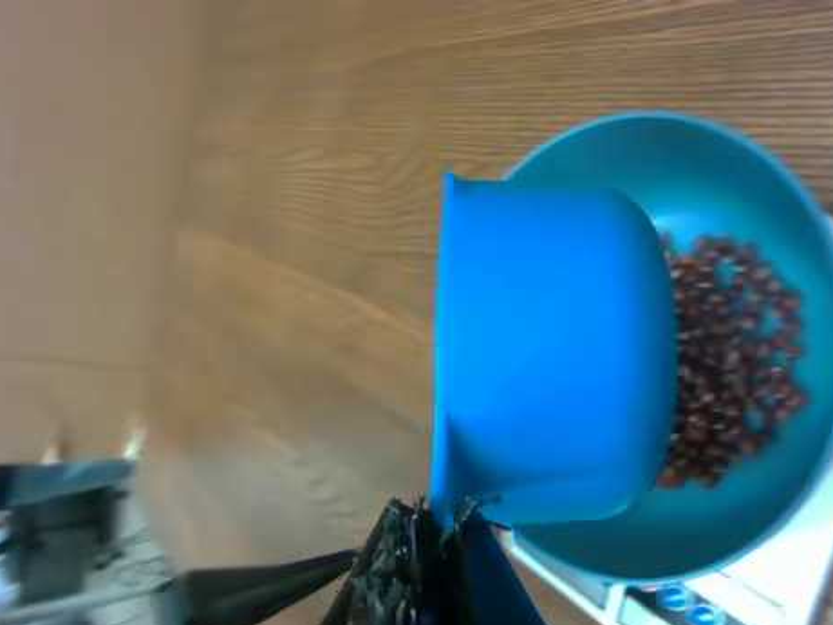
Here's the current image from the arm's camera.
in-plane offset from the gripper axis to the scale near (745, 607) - Right 12.2 cm and down 13.7 cm
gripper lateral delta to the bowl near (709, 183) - Right 10.1 cm
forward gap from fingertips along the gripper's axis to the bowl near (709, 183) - 15.9 cm
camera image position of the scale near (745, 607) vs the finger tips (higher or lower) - Lower
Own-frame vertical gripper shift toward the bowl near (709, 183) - Up
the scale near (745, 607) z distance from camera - 24.1 cm
